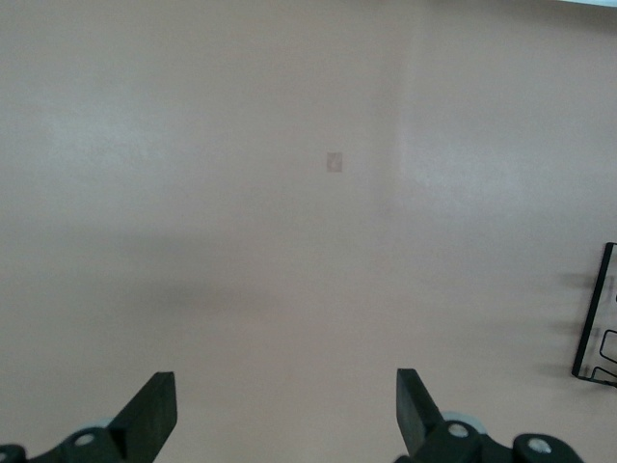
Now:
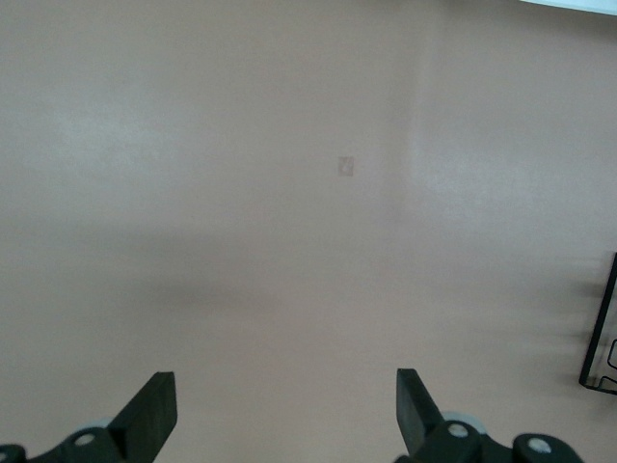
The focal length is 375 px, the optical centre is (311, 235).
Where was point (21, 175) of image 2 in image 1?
[11, 177]
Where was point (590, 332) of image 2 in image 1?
[582, 323]
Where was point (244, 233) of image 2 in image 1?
[234, 231]
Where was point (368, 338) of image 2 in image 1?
[361, 333]
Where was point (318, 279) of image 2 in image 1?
[309, 275]
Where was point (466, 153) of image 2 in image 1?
[454, 147]
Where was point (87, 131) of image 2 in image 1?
[76, 132]
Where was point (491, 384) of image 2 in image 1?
[484, 377]
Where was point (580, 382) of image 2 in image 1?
[573, 373]
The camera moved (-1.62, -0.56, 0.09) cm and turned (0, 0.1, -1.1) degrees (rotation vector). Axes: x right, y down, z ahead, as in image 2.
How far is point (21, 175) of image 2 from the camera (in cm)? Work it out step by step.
In image 1: (11, 177)
Lens distortion: small
Without the rotation = (11, 177) rotated by (0, -0.1, 1.1) degrees = (11, 171)
Disparity in x = 11 - 21 = -10 px
Pixels from centre = 11 - 311 = -300 px
Depth = (focal length * move right - pixels from centre * move ahead) / disparity = (375 * (-1.62) - (-300) * 0.09) / (-10) = (-607.5 - (-27)) / (-10) = -580.5 / (-10) = 58.0 cm
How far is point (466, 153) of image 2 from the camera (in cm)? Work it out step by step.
In image 1: (454, 147)
Lens distortion: small
Without the rotation = (454, 147) rotated by (0, -0.1, 1.1) degrees = (455, 150)
Disparity in x = 455 - 466 = -11 px
Pixels from centre = 455 - 311 = 144 px
Depth = (focal length * move right - pixels from centre * move ahead) / disparity = (375 * (-1.62) - 144 * 0.09) / (-11) = (-607.5 - 12.96) / (-11) = -620.46 / (-11) = 56.4 cm
